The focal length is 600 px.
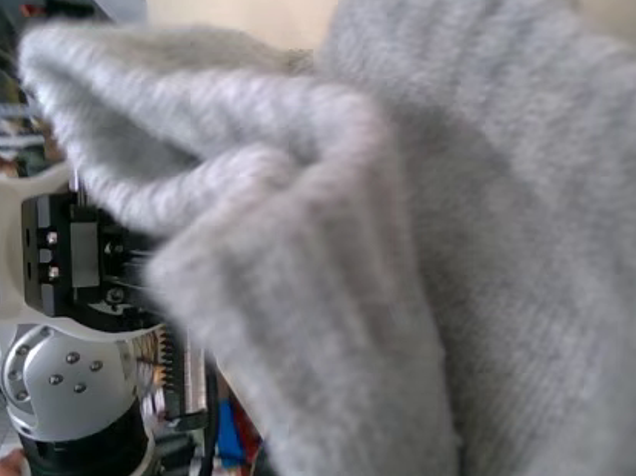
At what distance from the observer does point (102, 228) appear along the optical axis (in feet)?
0.632

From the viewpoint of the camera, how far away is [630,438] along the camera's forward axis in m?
0.086

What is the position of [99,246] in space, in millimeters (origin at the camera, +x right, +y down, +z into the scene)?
(-67, 3, 195)

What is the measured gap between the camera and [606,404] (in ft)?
0.300

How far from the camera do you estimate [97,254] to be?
0.196 meters

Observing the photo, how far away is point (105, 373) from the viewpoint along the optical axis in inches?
12.20

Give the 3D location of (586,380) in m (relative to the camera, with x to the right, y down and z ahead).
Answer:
(0.044, 0.023, 0.094)

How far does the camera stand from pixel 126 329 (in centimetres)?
20.3

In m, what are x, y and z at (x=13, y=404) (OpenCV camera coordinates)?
(-0.142, 0.078, 0.298)

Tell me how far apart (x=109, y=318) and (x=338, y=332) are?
0.387 ft

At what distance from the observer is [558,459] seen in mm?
92

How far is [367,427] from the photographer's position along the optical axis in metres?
0.103

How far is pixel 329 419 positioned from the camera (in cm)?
10.3
